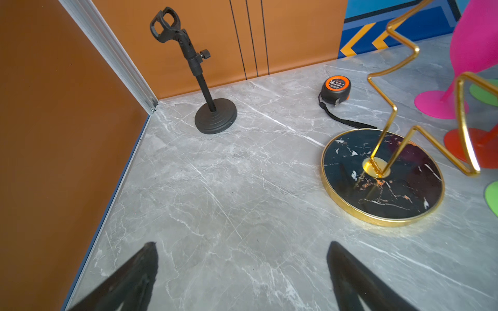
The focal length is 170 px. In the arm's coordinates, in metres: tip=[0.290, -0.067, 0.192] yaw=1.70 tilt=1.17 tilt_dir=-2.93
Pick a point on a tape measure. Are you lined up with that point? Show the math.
Tape measure: pixel (336, 89)
Where the gripper would land, going straight down: (269, 283)
Offset right in the picture ≈ 0.172 m
Offset up in the picture ≈ 0.307 m
Picture right, in the arm's axes = (cos(yaw), sin(yaw)) = (cos(1.70), sin(1.70)) = (-0.129, 0.992)
Picture up, in the arm's axes = (-sin(yaw), cos(yaw)) = (-0.992, -0.129)
Move = offset right × picture right + offset up × picture up = 0.172 × (-0.129, 0.992) + 0.307 × (-0.992, -0.129) = (-0.327, 0.131) m
New position = tip + move = (0.290, -0.067) + (-0.327, 0.131) = (-0.037, 0.064) m
Distance to move = √((-0.327)² + 0.131²) = 0.352 m
Lined up (within 0.02 m)? 0.352 ≥ 0.02, so no
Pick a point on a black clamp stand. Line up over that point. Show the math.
Black clamp stand: pixel (215, 117)
Where the gripper would land, going straight down: (269, 283)
Offset right in the picture ≈ -0.100 m
Offset up in the picture ≈ 0.309 m
Picture right, in the arm's axes = (cos(yaw), sin(yaw)) = (cos(1.70), sin(1.70)) = (-0.129, 0.992)
Picture up, in the arm's axes = (-sin(yaw), cos(yaw)) = (-0.992, -0.129)
Move = offset right × picture right + offset up × picture up = -0.100 × (-0.129, 0.992) + 0.309 × (-0.992, -0.129) = (-0.294, -0.139) m
New position = tip + move = (0.290, -0.067) + (-0.294, -0.139) = (-0.004, -0.206) m
Distance to move = √((-0.294)² + (-0.139)²) = 0.325 m
Lined up before the move (within 0.02 m)? 0.325 ≥ 0.02, so no
